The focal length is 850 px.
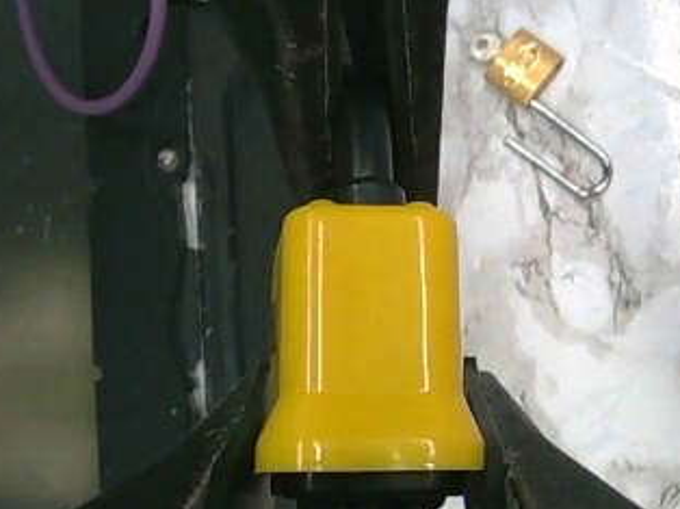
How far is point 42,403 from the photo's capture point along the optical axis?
0.46m

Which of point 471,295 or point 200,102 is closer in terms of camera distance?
point 471,295

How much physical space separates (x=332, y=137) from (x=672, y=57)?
0.32m

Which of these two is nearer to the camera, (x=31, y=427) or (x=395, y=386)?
(x=395, y=386)

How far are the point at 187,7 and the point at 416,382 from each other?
0.41 metres

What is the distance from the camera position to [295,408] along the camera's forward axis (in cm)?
10.0

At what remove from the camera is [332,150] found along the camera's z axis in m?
0.12

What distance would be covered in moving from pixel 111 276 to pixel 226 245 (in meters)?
0.07

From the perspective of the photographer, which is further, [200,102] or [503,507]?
[200,102]

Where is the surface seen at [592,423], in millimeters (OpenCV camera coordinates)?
(116, 78, 381)

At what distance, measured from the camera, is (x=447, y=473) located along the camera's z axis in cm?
10.2

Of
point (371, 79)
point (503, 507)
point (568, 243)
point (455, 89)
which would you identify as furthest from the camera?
point (455, 89)

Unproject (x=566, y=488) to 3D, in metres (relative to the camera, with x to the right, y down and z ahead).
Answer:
(0.024, 0.025, 0.090)

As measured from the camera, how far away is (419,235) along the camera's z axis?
106mm

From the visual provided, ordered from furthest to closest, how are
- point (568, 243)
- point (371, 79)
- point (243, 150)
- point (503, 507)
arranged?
point (243, 150), point (568, 243), point (371, 79), point (503, 507)

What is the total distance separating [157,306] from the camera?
450 millimetres

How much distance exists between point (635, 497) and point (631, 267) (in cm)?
10.4

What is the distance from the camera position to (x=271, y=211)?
441 millimetres

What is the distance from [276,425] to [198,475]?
0.035ft

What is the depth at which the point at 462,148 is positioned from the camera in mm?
415

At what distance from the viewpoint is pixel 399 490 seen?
9.9cm

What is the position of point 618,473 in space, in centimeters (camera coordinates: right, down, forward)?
(12.6, 9.9, 37.5)

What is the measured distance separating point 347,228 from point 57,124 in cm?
41.3
